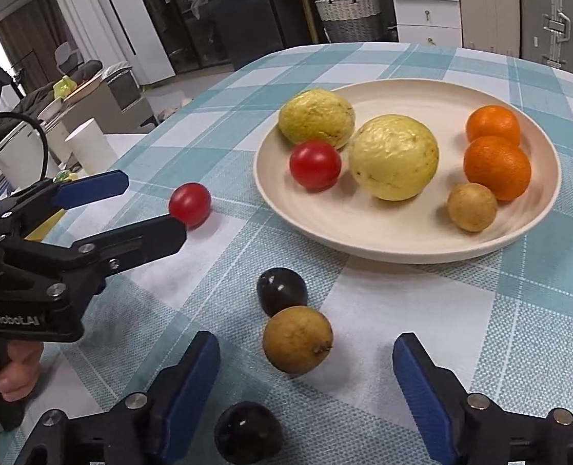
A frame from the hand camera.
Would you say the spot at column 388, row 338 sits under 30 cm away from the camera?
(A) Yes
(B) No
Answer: (A)
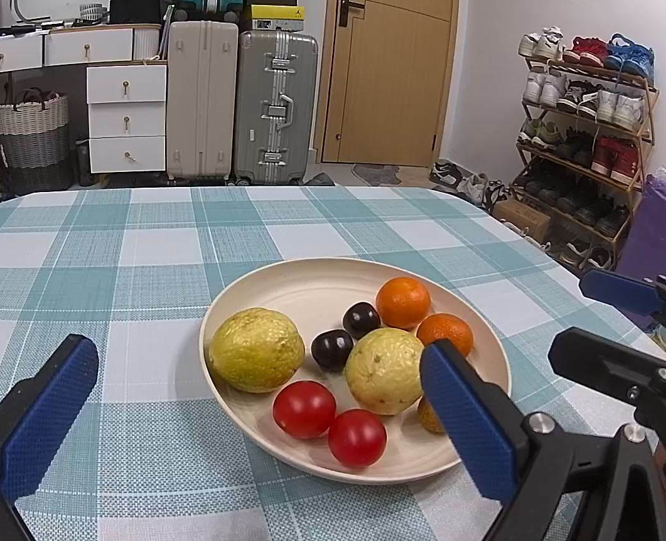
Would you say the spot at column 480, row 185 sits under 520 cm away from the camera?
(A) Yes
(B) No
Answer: (A)
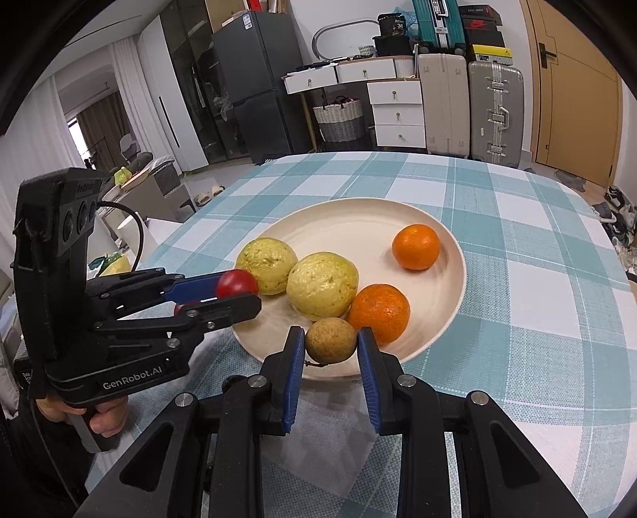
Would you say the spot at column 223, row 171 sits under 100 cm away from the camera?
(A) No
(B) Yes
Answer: (A)
